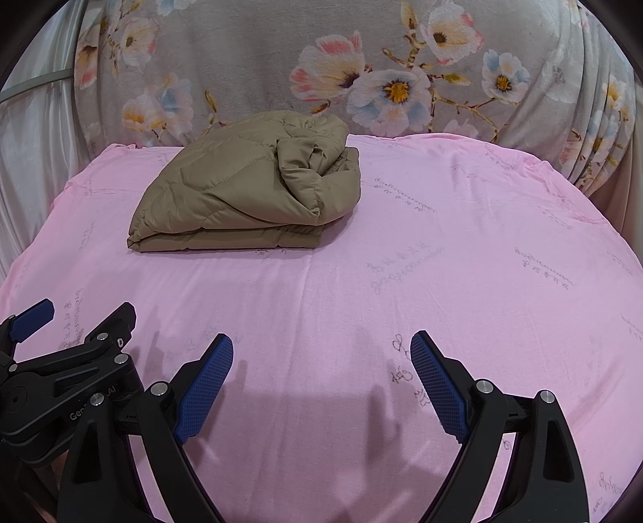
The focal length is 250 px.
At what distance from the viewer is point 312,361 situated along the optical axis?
151 mm

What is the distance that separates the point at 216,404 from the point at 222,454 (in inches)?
1.27

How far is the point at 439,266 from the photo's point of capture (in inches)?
8.72

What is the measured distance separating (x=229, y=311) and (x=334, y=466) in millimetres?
133

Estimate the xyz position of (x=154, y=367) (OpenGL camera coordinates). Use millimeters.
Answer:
(-122, -71, -140)

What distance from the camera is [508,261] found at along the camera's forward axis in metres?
0.223

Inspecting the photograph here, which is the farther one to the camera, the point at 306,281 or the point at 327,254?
the point at 327,254

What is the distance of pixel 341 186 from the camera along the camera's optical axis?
0.767 feet

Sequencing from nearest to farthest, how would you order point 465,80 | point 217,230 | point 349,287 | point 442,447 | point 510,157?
point 442,447
point 349,287
point 217,230
point 465,80
point 510,157

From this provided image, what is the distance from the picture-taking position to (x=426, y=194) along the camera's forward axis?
13.53 inches

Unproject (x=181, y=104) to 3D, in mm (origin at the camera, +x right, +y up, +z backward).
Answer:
(-376, 441, -473)

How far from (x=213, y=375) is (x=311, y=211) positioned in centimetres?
15.5

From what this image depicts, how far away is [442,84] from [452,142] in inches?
6.35

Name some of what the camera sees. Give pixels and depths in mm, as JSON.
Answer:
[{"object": "pink sheet", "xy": [442, 241], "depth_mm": 253}]

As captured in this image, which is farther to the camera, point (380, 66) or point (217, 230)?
point (380, 66)

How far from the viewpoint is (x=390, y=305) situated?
0.609 ft

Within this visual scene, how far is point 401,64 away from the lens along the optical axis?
0.408 metres

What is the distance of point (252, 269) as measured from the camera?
0.222m
